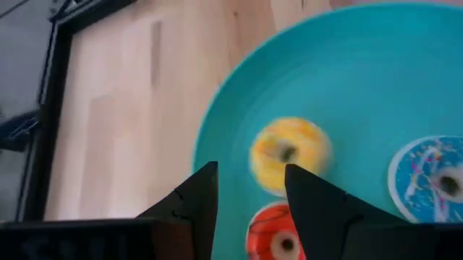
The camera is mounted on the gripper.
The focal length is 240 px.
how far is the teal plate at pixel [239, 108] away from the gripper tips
0.078 m.
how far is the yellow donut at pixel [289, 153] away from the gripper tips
0.048 m.
